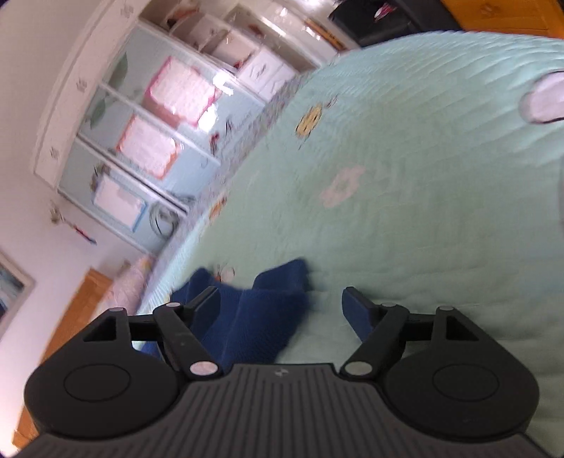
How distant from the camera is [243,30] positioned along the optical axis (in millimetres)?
2281

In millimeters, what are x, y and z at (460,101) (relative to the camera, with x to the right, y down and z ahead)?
(136, -98, 148)

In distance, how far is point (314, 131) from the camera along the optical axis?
0.383m

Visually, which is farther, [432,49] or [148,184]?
[148,184]

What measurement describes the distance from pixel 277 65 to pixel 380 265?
7.759ft

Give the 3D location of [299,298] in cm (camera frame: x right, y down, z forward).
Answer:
(1.1, 4.3, 16.0)

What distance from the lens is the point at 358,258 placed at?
165mm

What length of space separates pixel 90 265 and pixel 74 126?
1451 mm

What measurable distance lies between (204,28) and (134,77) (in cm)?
93.2

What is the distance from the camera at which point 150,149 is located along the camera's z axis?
2.242 m

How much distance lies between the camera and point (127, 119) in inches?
80.93

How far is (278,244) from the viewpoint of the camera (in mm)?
276

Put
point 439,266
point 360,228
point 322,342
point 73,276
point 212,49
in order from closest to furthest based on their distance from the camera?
point 439,266 < point 322,342 < point 360,228 < point 73,276 < point 212,49

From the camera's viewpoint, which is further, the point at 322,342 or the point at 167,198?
the point at 167,198

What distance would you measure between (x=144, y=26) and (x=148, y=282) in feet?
7.389

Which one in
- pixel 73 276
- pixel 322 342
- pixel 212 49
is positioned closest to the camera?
pixel 322 342

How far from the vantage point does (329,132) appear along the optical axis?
32.9 cm

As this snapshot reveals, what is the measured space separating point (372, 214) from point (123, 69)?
269.4 cm

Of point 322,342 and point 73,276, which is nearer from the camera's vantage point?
point 322,342

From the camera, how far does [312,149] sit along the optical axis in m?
0.350

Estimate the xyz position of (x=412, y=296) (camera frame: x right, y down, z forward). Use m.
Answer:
(0.064, 0.033, 0.116)

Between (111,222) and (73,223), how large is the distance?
1.542ft

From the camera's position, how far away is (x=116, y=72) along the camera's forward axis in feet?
5.865
